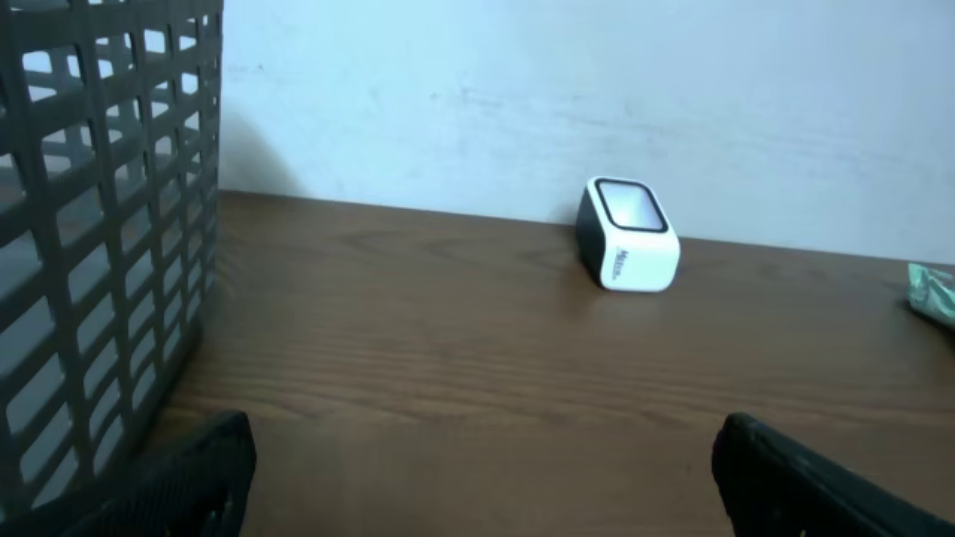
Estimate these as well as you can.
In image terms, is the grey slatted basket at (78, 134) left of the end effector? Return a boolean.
True
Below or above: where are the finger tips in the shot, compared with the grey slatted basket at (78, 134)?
Below
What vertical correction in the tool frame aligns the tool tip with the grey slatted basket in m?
0.041 m up
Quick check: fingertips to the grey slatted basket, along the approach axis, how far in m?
~0.096 m
